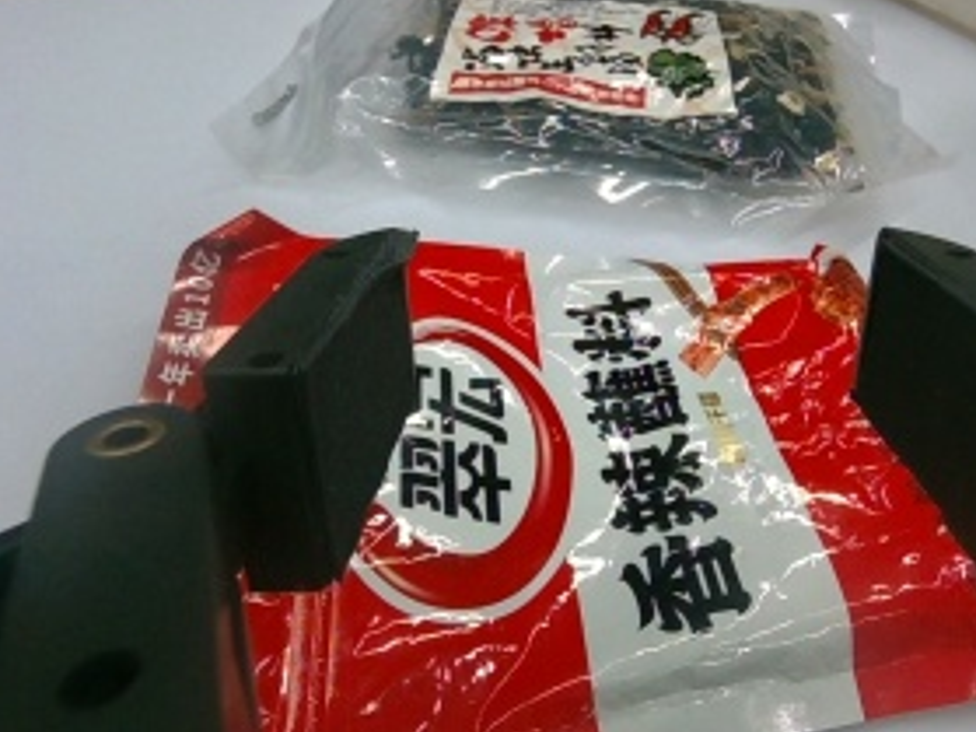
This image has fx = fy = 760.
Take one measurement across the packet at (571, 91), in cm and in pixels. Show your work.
Actual size ≈ 27.2 cm
Edges: (284, 62), (904, 126)
Size in the image = √((904 - 284)² + (126 - 62)²) = 623 px
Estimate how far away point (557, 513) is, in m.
0.185
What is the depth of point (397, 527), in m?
0.176
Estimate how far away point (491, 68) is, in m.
0.308
